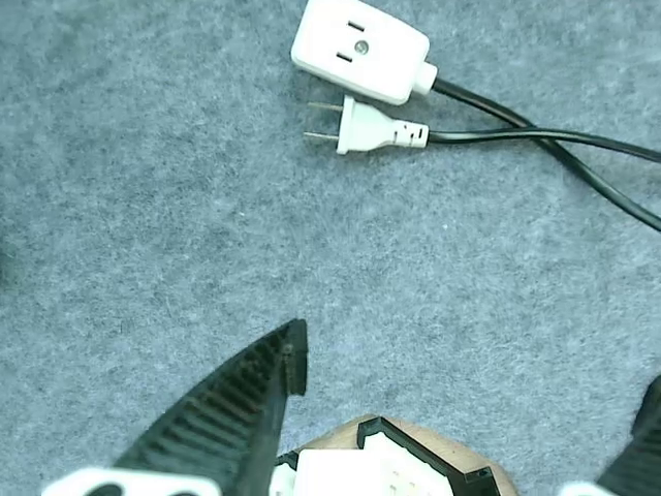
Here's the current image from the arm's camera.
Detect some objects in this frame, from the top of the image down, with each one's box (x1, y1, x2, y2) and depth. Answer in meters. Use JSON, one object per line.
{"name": "white power plug", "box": [291, 0, 437, 104], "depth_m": 0.177}
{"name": "white power plug", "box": [305, 95, 429, 155], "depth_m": 0.194}

